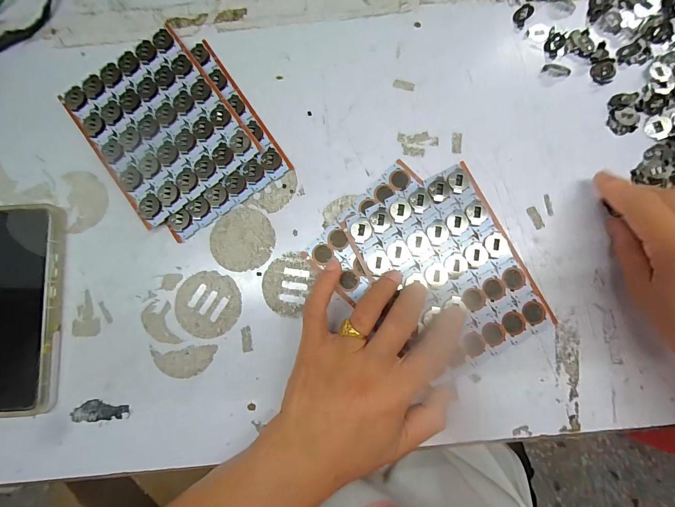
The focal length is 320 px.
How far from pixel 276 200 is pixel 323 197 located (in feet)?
0.13

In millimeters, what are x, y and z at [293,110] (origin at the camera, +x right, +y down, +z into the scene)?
(-40, -128, 288)

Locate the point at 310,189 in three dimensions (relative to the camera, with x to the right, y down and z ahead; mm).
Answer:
(-23, -56, 279)

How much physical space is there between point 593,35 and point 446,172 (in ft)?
0.61

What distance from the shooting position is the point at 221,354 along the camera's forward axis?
261mm

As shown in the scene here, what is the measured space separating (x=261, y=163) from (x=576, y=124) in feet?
0.91

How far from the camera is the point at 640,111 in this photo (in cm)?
27.8

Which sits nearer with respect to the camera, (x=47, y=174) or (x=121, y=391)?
(x=121, y=391)

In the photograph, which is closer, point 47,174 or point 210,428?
point 210,428

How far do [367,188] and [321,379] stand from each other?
0.16 m

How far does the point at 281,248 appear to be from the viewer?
27.3cm

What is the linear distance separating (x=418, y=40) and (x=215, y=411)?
1.195ft

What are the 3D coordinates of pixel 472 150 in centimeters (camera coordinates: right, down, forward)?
(11.7, -8.9, 28.0)

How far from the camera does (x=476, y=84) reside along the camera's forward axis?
0.945 feet

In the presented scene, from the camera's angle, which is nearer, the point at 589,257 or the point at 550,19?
the point at 589,257

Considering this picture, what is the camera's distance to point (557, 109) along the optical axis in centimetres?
28.5

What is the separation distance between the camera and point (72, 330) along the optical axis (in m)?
0.27

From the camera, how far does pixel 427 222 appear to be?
0.27m

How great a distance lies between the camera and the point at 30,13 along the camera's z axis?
30.6cm

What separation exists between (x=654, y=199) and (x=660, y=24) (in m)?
0.20

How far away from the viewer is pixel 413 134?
0.929ft
